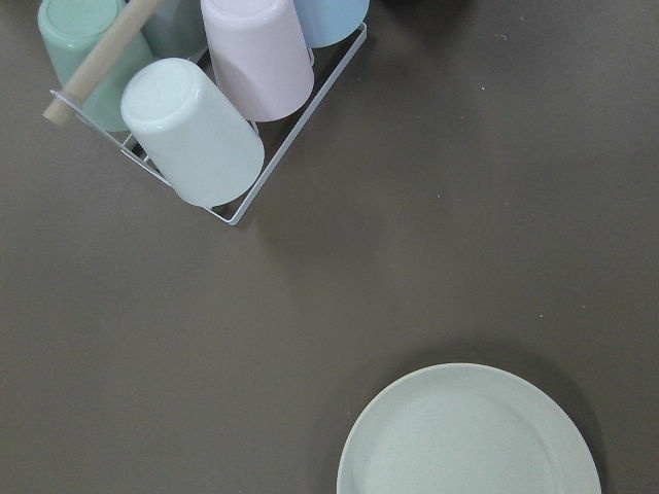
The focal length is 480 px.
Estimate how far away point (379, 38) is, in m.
0.464
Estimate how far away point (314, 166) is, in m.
0.448
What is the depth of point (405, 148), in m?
0.443
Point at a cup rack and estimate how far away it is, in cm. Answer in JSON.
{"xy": [230, 213], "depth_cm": 44.6}
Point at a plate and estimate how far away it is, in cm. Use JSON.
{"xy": [454, 427], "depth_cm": 39.5}
